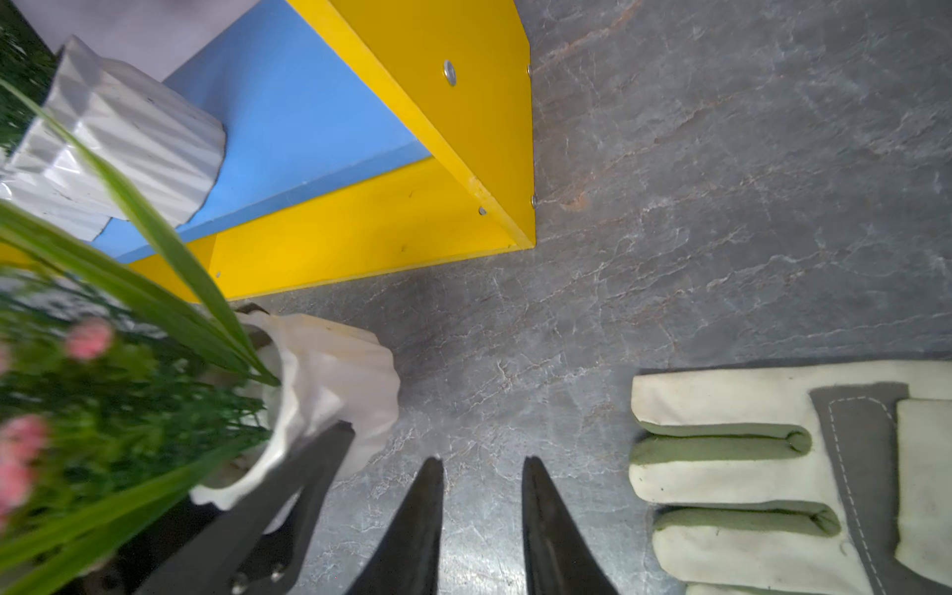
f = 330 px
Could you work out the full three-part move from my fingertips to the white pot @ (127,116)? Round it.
22 cm to the left, 8 cm up and 16 cm forward, gripper frame.
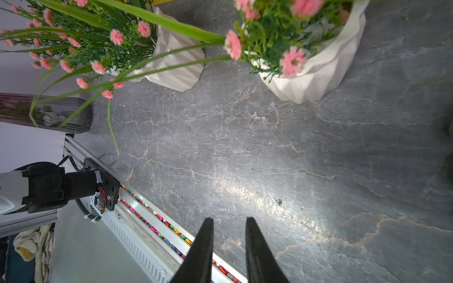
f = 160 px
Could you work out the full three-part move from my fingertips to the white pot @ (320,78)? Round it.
7 cm to the right, 7 cm up and 7 cm forward, gripper frame.
